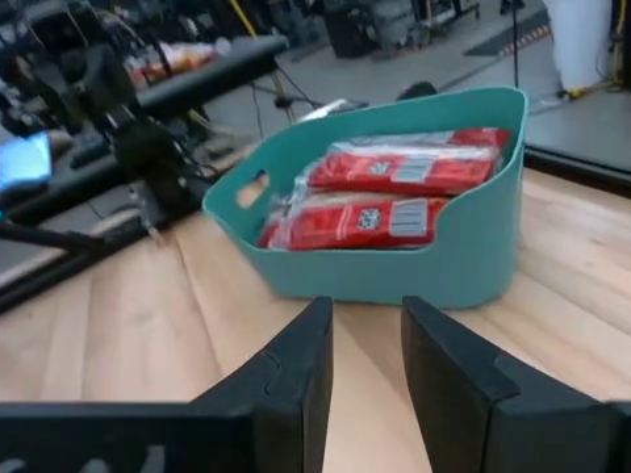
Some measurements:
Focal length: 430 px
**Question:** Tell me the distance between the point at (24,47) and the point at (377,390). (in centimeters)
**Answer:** Roughly 52 centimeters in a straight line.

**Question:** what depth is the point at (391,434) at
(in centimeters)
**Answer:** Roughly 30 centimeters.

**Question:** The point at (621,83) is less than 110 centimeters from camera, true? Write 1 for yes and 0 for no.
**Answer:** 0

